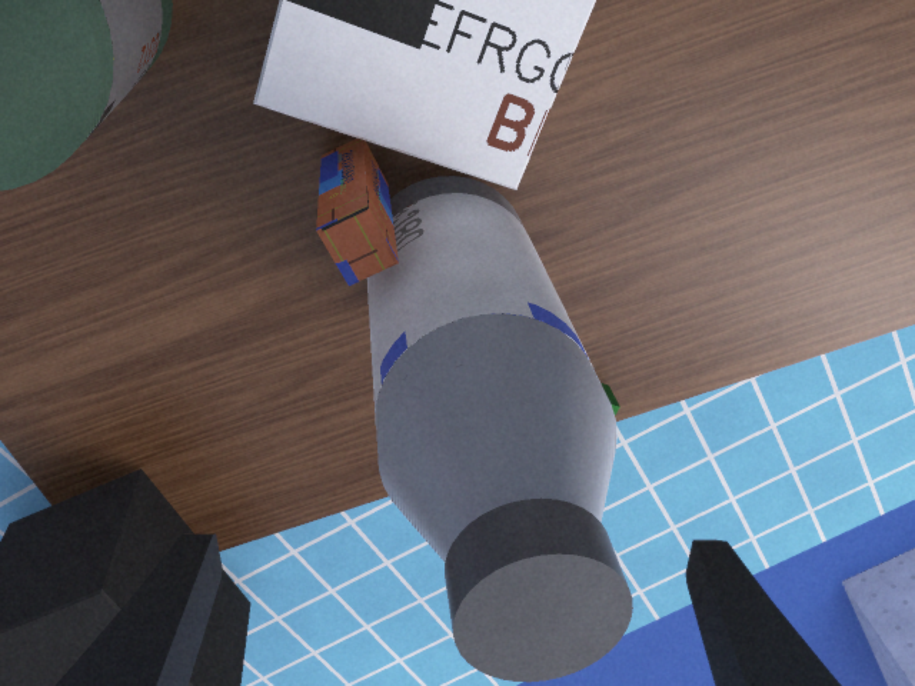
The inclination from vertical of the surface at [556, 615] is 90 degrees.
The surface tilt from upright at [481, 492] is 23 degrees.
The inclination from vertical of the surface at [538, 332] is 0 degrees.
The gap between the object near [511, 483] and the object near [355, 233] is 0.4 centimeters.
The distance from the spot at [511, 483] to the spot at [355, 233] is 7.7 centimeters.
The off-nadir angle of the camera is 31 degrees.
